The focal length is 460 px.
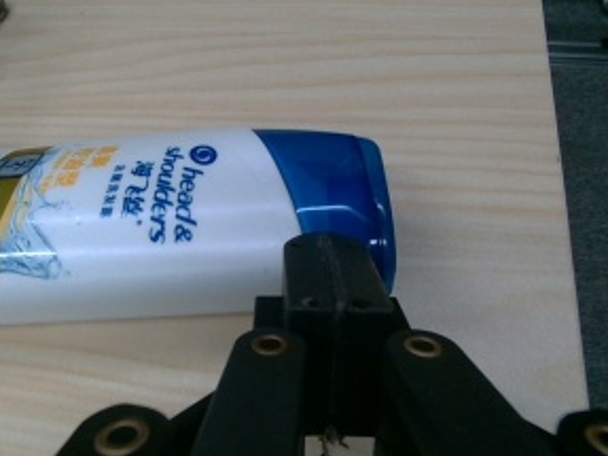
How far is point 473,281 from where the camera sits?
13.4 cm

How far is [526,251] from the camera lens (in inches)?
5.43

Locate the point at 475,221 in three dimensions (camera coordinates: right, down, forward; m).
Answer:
(0.052, -0.002, 0.144)

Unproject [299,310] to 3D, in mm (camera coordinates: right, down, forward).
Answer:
(-1, 13, 75)

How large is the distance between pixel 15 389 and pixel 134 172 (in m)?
0.073

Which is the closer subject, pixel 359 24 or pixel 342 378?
pixel 342 378

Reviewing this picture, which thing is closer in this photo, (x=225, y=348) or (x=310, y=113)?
(x=225, y=348)

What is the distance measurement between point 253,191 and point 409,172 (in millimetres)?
62

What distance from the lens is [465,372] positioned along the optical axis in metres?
0.066

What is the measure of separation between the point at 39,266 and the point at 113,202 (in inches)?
1.00

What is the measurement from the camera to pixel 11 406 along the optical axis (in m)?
0.124

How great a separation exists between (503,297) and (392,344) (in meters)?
0.073

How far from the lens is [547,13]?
3.752 ft

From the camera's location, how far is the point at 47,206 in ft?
0.379

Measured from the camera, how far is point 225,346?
0.129 metres

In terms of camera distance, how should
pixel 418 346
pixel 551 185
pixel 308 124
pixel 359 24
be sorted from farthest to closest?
pixel 359 24 > pixel 308 124 > pixel 551 185 > pixel 418 346

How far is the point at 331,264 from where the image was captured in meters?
0.087

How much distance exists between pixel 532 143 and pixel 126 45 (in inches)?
6.81

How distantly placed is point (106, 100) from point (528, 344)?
6.92 inches

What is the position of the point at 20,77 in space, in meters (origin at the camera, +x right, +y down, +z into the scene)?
(-0.129, -0.068, 0.201)

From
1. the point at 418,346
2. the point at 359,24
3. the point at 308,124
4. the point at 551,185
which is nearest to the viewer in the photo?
the point at 418,346

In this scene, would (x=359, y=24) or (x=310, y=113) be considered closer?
(x=310, y=113)

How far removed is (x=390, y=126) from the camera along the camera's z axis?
16.7 centimetres
